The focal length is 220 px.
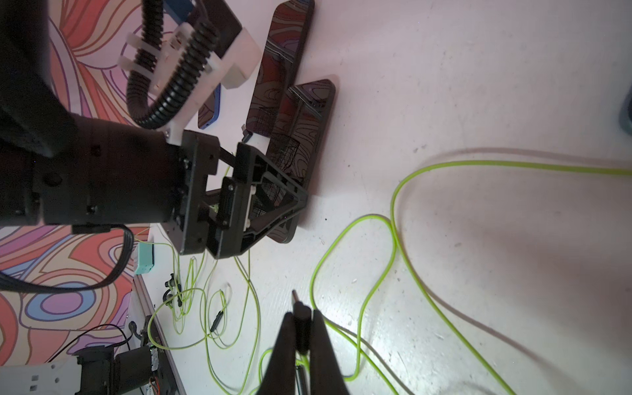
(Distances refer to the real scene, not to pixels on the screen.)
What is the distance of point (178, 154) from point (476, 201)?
0.188 m

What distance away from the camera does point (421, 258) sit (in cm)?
14.8

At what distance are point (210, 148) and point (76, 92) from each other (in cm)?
62.0

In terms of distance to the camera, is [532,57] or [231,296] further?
[231,296]

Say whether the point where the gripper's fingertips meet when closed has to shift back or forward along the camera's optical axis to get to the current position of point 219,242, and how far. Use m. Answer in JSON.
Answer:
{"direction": "forward", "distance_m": 0.046}

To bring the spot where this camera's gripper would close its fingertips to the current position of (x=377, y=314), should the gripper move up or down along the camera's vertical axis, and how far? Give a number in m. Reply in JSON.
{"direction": "down", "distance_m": 0.031}

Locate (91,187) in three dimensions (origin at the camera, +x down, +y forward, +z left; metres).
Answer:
(-0.005, 0.118, 0.114)

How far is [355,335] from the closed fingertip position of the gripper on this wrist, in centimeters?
10.2

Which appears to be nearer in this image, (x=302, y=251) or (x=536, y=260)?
(x=536, y=260)

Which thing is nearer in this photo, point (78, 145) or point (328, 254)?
point (78, 145)

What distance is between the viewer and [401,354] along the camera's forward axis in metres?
0.151

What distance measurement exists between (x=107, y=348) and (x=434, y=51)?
24.57 inches

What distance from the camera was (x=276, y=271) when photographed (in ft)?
0.801

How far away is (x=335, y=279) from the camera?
0.192 meters

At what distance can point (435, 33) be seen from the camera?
0.514ft

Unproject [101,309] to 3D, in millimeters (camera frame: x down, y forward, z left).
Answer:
(293, 617, 568)

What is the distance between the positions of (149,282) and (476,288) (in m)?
0.657

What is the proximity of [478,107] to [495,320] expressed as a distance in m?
0.115

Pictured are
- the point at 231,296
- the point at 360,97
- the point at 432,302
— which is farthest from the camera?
the point at 231,296

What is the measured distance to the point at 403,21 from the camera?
0.173m

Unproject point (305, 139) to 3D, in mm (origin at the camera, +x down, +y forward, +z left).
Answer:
(-53, 219, 0)

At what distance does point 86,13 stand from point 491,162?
774 mm

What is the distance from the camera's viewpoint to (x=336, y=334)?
0.186 meters

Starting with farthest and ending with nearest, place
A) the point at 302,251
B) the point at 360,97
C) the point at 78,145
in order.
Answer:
the point at 302,251, the point at 360,97, the point at 78,145

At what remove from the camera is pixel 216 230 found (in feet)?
0.476

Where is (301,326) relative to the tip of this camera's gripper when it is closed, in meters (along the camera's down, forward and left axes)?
(-0.006, -0.012, 0.002)

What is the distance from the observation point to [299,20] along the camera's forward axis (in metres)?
0.253
